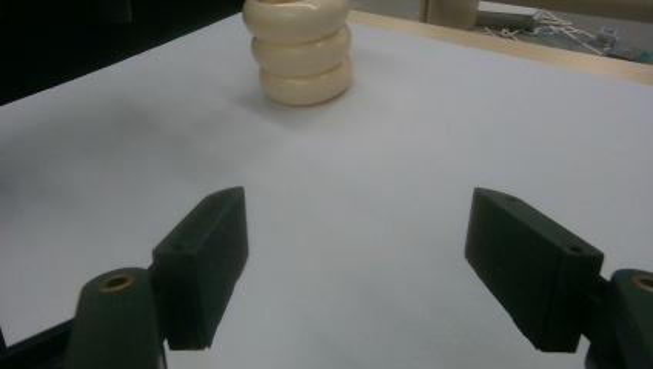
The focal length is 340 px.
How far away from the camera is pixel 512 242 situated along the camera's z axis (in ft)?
0.270

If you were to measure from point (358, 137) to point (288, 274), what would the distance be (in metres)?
0.146

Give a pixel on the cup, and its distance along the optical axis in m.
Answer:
(304, 53), 0.307 m

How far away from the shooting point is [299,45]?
0.998 feet

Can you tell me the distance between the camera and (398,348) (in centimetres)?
17.5

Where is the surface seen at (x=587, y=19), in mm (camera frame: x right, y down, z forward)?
(1500, -949, 1906)

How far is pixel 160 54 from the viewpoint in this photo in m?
0.484

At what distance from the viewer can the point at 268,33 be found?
0.301 metres

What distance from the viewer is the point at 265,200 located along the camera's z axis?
260 millimetres

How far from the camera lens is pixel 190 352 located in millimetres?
183

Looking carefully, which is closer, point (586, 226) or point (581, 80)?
point (586, 226)

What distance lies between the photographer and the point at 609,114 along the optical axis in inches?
11.64

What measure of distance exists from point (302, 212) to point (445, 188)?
0.357ft

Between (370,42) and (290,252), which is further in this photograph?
(370,42)

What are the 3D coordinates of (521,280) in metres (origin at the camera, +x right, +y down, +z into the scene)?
(0.046, 0.023, 0.079)

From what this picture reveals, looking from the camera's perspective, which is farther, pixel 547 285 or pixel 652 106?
pixel 652 106

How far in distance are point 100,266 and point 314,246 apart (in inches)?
5.84

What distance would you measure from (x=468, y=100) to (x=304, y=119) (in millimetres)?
165
